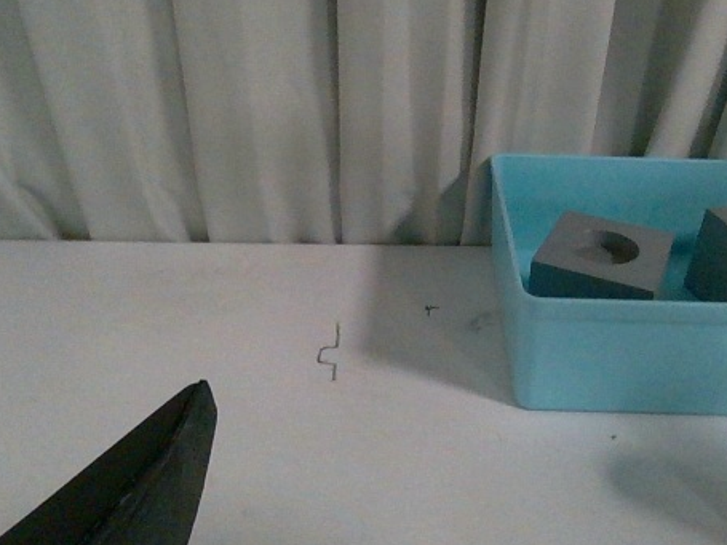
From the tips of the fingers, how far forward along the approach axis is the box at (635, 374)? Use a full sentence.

The approach depth from the fingertips to the box at (635, 374) is about 259 mm.

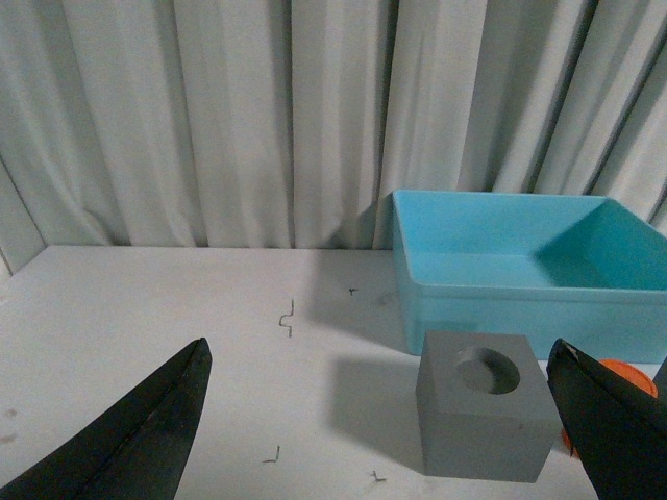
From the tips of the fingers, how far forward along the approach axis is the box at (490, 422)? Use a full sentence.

The approach depth from the fingertips to the box at (490, 422) is about 121 mm.

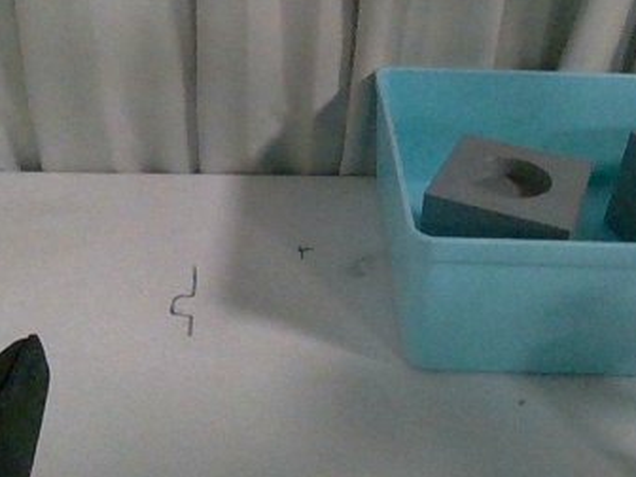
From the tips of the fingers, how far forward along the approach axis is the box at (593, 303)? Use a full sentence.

The approach depth from the fingertips to the box at (593, 303) is about 256 mm.

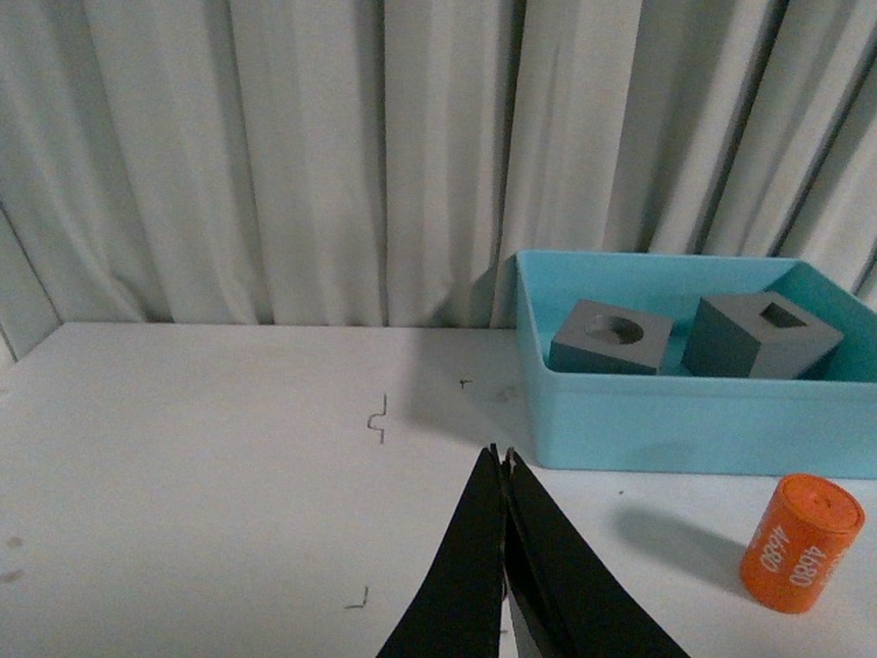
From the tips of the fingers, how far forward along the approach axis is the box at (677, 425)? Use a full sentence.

The approach depth from the fingertips to the box at (677, 425) is about 258 mm.

